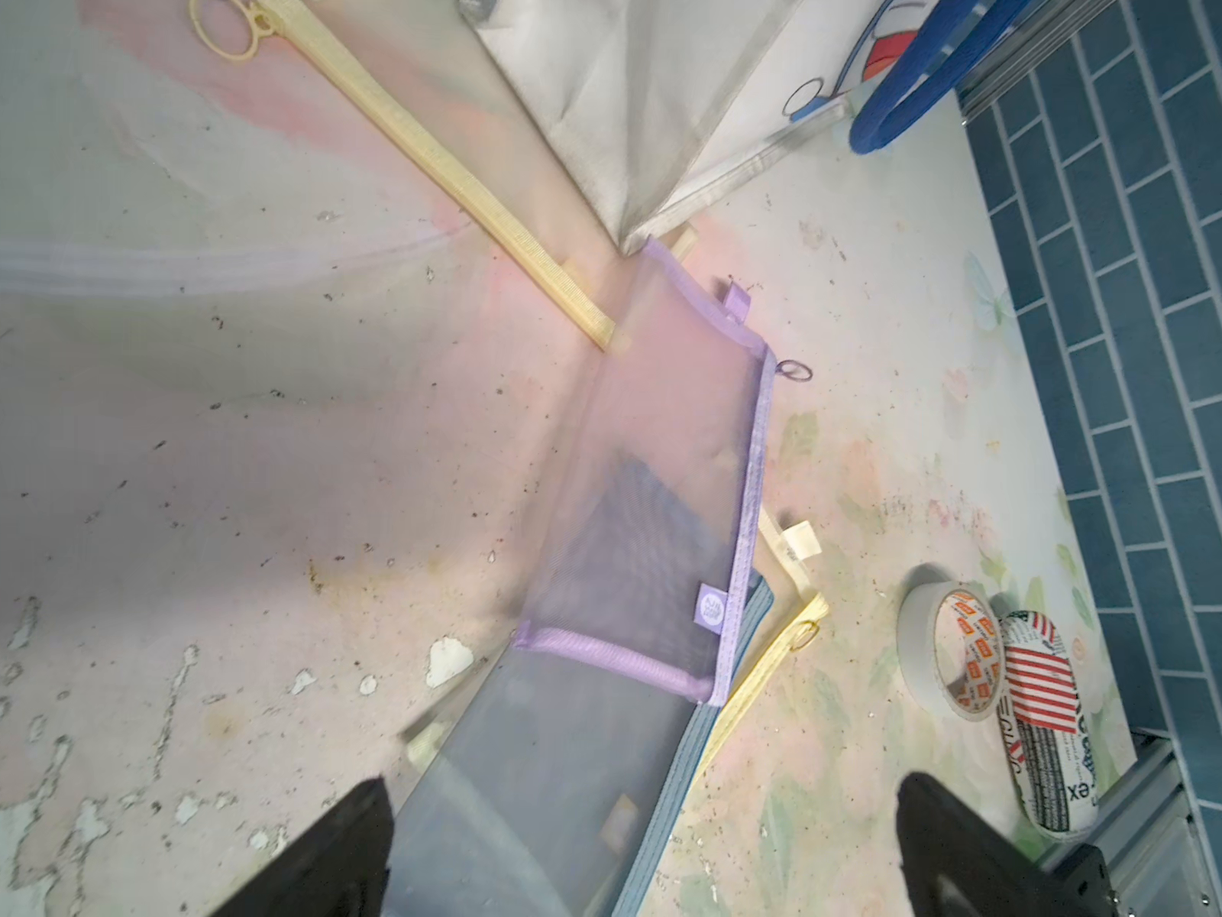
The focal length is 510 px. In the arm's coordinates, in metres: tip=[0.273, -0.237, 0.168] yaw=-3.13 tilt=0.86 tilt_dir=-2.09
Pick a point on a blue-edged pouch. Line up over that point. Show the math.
Blue-edged pouch: at (545, 778)
Spot straight below the gripper: (463, 692)
Gap right in the image ≈ 0.039 m
Gap up in the image ≈ -0.036 m
Image right, in the arm's axes = (cos(yaw), sin(yaw)) = (cos(-3.13), sin(-3.13)) = (-1.000, -0.012)
Image up, in the arm's axes = (-sin(yaw), cos(yaw)) = (0.012, -1.000)
Move = gap right * image right + gap up * image up = 0.039 * (-1.000, -0.012) + (-0.036) * (0.012, -1.000) = (-0.039, 0.036) m
Target = tip + move = (0.273, -0.237) + (-0.039, 0.036) = (0.234, -0.201) m
Length of the move = sqrt((-0.039)^2 + 0.036^2) = 0.053 m
Lined up to begin with (within 0.02 m)? 0.053 >= 0.02, so no
